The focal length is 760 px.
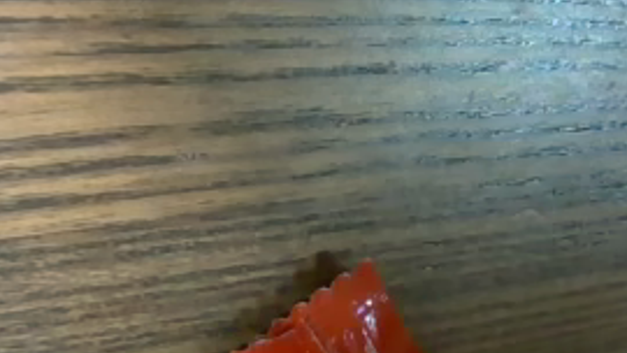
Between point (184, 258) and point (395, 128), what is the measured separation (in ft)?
0.096

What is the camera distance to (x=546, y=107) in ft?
0.327

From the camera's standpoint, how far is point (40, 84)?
0.238 ft

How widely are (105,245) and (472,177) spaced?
0.047 m

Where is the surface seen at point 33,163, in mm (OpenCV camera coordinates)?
(-28, -1, 74)

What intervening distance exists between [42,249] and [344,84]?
3.7 cm

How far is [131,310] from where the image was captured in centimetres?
8.3

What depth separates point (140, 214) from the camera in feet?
0.263

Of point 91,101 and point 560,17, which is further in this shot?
point 560,17

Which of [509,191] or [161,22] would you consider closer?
[161,22]

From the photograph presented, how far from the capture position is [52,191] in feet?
0.248

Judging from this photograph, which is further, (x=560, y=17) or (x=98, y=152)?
(x=560, y=17)

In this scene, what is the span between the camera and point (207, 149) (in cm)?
8.2

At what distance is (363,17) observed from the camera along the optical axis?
85 mm

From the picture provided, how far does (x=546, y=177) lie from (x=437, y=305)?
0.023 meters

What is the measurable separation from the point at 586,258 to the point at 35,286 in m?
0.076

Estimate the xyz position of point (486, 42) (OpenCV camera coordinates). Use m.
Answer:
(0.021, -0.016, 0.093)

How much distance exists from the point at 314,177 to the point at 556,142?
0.116ft

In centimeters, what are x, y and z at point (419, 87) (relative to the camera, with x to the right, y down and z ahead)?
(1.2, -1.0, 9.1)

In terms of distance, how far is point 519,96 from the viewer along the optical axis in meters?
0.097

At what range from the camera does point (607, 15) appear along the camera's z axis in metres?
0.100
